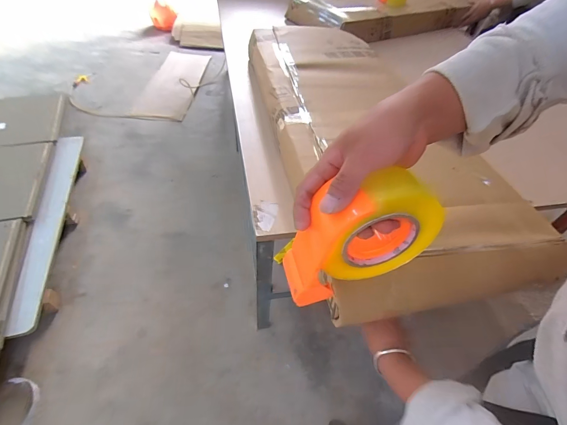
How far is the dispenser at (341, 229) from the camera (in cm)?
31.9
